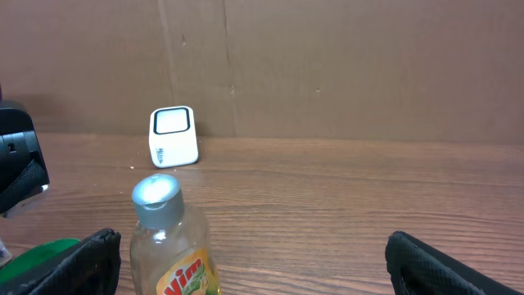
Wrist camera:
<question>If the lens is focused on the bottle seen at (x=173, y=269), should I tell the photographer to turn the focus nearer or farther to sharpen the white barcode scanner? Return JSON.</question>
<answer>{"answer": "farther"}</answer>
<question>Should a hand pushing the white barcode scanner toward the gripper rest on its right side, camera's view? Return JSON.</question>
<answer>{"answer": "no"}</answer>
